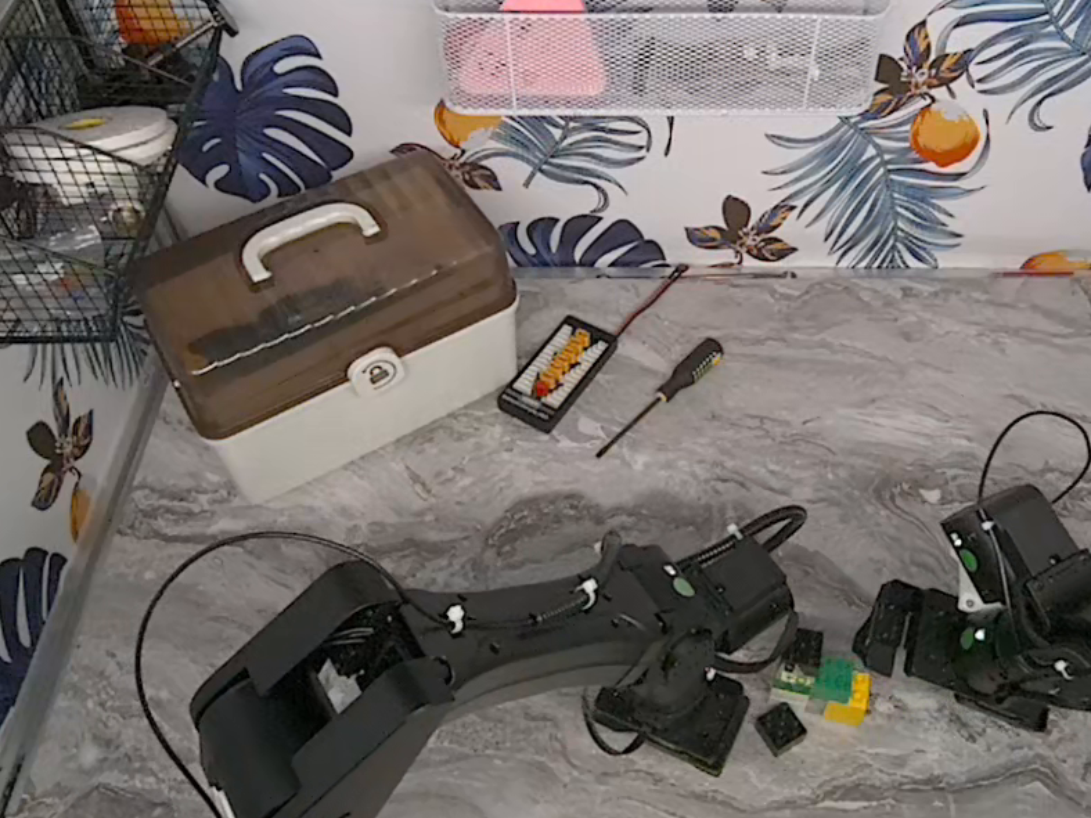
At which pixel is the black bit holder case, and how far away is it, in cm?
(555, 377), 110.9 cm
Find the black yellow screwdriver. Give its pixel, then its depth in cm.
(708, 356), 112.2 cm
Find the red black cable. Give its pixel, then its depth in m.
(676, 273), 1.236 m
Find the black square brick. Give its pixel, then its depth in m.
(780, 728), 0.873 m
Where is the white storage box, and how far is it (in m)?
(321, 330), 0.903 m
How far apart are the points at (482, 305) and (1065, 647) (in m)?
0.617
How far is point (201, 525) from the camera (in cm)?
102.0
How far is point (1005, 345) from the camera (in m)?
1.168
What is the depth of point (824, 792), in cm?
86.0
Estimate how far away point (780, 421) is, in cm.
110.7
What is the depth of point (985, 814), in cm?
85.3
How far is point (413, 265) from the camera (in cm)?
94.5
